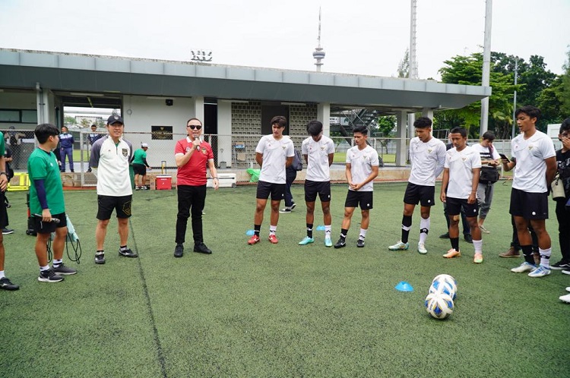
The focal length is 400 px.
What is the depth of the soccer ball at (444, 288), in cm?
399.8
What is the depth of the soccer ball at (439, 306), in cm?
372.5
